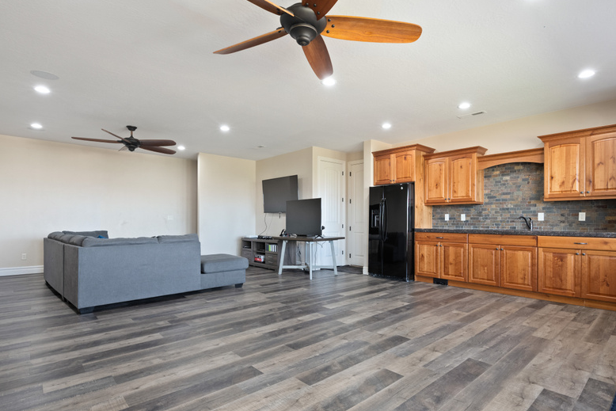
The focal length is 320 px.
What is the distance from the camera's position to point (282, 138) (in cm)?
656

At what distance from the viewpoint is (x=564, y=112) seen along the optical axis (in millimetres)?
4453

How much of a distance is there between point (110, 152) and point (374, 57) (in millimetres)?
6734

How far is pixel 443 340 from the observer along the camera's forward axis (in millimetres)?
2658

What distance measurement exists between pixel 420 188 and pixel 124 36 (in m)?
4.73

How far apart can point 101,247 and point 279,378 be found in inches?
112

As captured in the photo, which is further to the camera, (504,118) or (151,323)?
(504,118)

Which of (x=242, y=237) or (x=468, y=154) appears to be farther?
(x=242, y=237)

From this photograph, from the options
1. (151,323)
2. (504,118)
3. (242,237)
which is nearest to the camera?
(151,323)

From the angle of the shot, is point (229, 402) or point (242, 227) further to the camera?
point (242, 227)

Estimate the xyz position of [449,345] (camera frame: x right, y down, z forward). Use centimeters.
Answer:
(117, 116, 253)

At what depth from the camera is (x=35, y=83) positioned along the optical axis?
161 inches

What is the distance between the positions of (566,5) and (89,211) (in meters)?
8.45

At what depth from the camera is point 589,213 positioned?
4.17 meters

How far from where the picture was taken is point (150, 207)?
318 inches

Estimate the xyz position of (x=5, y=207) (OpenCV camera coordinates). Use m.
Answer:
(-5.75, 0.08, 6.60)

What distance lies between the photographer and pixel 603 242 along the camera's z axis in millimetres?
3595

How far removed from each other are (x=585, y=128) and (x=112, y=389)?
5777mm

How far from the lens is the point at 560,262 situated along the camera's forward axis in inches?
154

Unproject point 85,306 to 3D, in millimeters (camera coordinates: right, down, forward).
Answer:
(-2437, 1137, 3693)

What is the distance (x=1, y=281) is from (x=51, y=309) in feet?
9.66

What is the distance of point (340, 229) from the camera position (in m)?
7.33

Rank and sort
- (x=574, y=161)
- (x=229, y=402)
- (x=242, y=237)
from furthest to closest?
1. (x=242, y=237)
2. (x=574, y=161)
3. (x=229, y=402)
